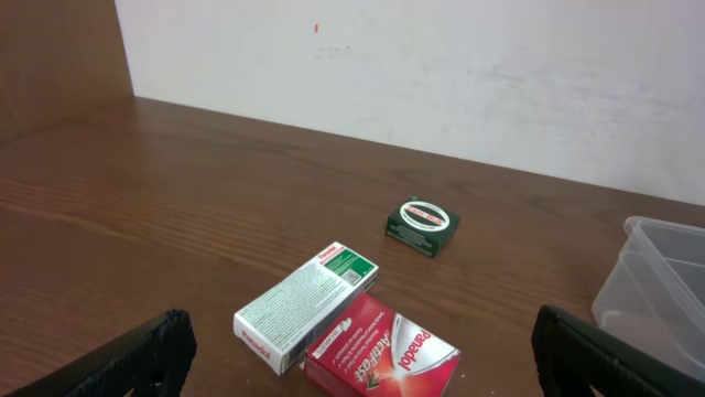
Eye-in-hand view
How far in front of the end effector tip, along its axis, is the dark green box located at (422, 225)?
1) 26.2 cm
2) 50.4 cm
1) 26.2 cm
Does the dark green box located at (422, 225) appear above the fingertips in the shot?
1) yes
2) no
1) yes
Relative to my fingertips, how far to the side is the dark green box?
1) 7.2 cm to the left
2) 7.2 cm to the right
2) 7.2 cm to the right
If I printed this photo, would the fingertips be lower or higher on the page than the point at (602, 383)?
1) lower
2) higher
2) higher
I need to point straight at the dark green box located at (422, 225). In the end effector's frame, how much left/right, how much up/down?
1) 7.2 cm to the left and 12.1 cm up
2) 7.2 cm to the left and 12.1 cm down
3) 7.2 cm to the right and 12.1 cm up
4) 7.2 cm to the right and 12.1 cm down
4) 7.2 cm to the right and 12.1 cm down
